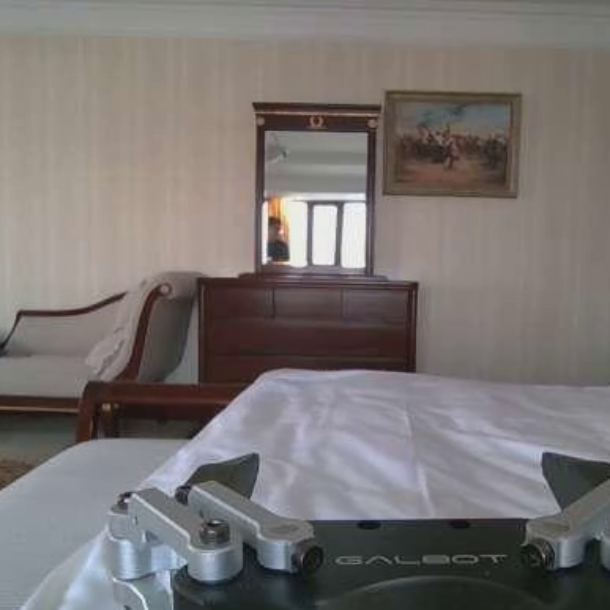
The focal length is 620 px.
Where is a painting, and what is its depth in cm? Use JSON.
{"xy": [451, 142], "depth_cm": 366.1}
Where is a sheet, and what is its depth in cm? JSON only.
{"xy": [357, 442], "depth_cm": 108.3}
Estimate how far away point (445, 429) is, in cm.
119.3
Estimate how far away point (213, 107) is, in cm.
364.0
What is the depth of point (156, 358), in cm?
317.3
